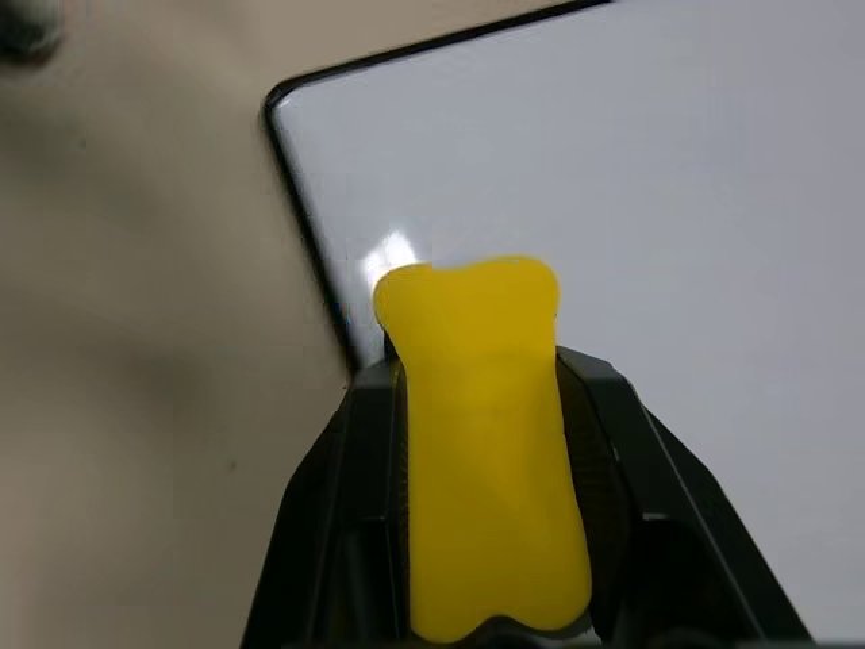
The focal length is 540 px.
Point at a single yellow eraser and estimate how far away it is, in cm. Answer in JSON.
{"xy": [483, 446], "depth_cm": 8.4}
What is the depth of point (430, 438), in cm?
8.7
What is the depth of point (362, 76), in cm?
12.8
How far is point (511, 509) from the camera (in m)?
0.078
